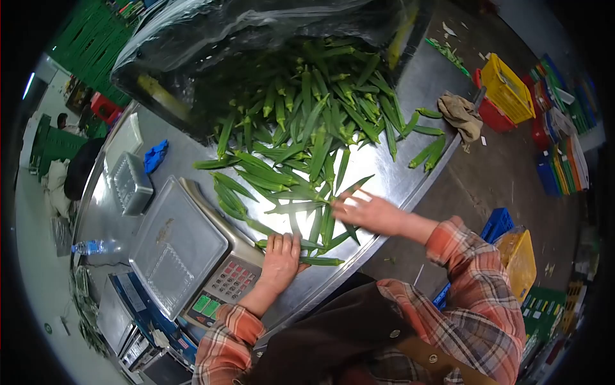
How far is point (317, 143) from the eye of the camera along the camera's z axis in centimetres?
45.5

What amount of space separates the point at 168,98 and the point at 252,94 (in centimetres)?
22.0

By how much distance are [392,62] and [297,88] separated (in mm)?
279

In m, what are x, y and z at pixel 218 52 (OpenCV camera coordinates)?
(-0.298, -0.449, 0.459)

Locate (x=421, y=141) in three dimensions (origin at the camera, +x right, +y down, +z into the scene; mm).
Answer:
(318, -150, 495)

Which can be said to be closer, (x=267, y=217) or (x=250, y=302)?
(x=250, y=302)

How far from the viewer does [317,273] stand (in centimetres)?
46.1

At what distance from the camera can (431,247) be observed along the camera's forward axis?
1.042ft

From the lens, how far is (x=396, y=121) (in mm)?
480

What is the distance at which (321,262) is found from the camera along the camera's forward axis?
454 mm

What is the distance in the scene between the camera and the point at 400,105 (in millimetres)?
492

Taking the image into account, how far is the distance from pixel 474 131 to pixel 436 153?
0.532 feet

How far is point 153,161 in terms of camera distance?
49.3cm

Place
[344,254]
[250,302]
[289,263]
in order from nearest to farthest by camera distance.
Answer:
[250,302] < [289,263] < [344,254]

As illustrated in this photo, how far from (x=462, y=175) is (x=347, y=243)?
51.98 inches

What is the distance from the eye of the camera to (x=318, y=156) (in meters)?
0.461

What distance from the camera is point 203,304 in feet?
1.341

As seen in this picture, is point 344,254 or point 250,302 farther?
point 344,254

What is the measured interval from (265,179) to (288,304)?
329 mm

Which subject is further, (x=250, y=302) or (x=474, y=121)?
(x=474, y=121)

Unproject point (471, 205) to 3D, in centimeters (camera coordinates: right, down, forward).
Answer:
(130.1, 10.4, 120.6)

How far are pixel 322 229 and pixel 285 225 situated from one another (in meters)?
0.094

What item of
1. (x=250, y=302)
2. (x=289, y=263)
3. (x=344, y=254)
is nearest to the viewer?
(x=250, y=302)
